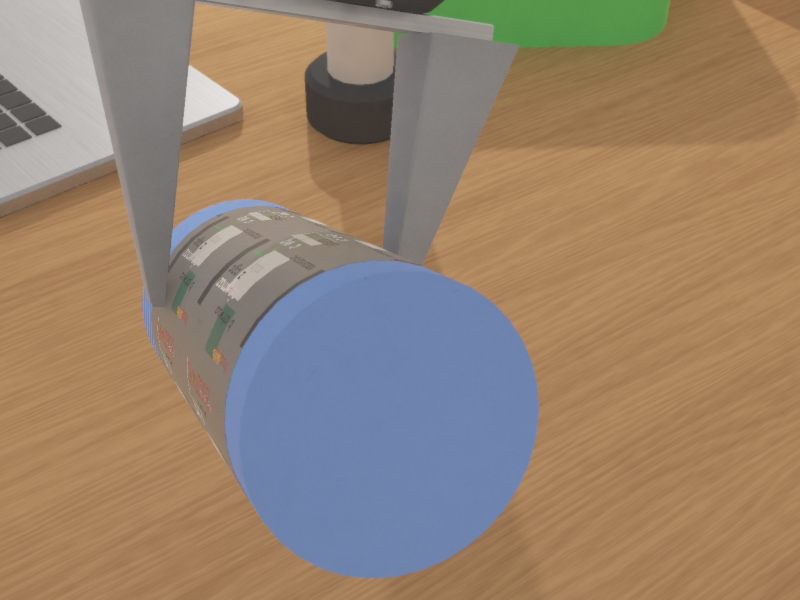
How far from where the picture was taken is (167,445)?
1.572 ft

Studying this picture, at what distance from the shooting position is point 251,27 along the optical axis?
0.782 metres

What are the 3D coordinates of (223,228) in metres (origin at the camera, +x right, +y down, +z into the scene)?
(-0.052, -0.021, 0.327)

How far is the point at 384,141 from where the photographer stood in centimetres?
66.9

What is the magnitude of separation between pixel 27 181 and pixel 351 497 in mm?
433

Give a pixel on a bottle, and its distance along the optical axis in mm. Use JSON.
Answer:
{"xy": [345, 387], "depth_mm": 235}

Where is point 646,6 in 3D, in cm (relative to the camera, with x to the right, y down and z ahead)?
(16.9, -20.1, 75.5)

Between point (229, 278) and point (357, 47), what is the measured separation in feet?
1.255

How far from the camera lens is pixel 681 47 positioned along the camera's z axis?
766 mm

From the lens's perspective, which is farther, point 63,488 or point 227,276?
point 63,488

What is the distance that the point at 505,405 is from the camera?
24.9 cm

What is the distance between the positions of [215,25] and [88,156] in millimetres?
196

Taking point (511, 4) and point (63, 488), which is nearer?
point (63, 488)

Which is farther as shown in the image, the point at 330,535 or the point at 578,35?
the point at 578,35

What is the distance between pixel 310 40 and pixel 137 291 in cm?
28.3

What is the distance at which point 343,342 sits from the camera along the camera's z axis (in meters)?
0.233

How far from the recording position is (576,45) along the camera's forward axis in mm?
765

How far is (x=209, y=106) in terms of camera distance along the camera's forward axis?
26.57 inches
